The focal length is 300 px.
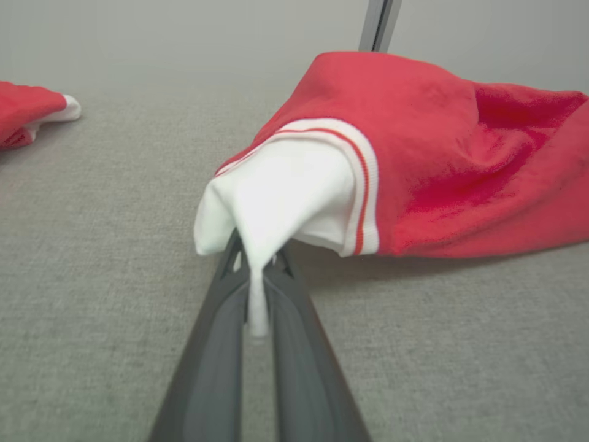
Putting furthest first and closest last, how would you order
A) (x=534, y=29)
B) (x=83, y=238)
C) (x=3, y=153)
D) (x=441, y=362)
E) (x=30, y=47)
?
(x=534, y=29)
(x=30, y=47)
(x=3, y=153)
(x=83, y=238)
(x=441, y=362)

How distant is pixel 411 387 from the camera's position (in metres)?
0.132

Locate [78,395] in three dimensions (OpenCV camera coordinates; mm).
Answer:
(-88, 72, 113)

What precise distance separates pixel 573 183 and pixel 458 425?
160mm

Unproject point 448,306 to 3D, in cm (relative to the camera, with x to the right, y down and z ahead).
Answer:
(7.6, 4.3, 15.8)

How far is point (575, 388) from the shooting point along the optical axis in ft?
0.455

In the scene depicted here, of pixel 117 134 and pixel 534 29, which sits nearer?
pixel 117 134

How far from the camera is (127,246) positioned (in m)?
0.162

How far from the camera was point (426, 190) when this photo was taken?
14.8cm

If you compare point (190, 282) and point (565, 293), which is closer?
point (190, 282)

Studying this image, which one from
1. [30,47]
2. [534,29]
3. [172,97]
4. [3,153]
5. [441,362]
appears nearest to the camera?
[441,362]

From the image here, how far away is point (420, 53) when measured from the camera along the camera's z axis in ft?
2.147

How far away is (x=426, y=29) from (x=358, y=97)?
63.9cm

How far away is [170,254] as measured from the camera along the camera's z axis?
0.161m

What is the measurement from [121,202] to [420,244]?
0.177m

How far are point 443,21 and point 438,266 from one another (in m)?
0.657

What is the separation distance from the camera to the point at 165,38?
1.876ft

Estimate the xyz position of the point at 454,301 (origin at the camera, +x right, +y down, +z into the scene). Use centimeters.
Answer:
(8.1, 4.1, 16.0)

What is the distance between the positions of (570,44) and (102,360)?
978 mm

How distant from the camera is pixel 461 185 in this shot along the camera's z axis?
0.528 ft

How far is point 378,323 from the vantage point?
14.9 cm

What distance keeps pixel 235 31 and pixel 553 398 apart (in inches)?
26.74

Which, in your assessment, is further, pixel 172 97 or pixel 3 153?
pixel 172 97
